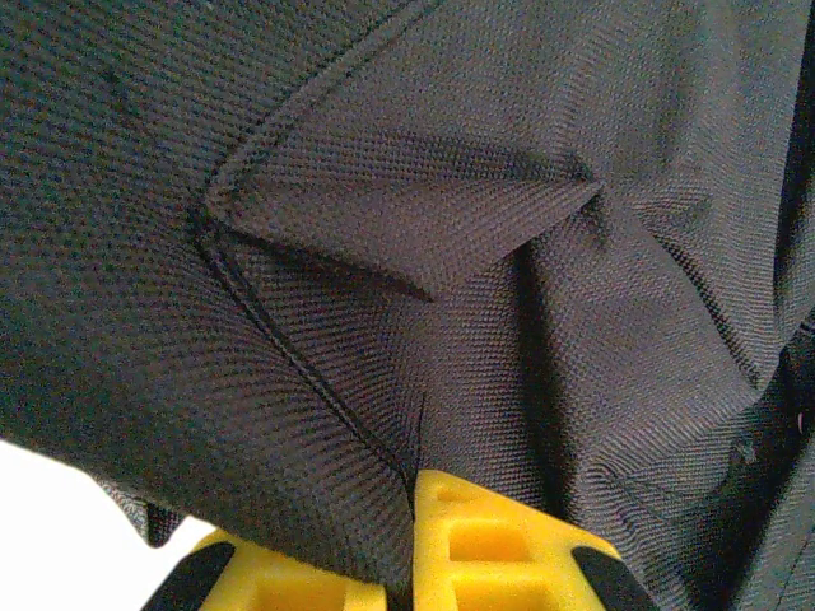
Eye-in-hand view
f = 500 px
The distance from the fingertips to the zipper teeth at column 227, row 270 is 0.053 metres.
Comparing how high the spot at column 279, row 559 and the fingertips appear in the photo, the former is lower.
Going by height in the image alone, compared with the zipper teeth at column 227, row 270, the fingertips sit lower.
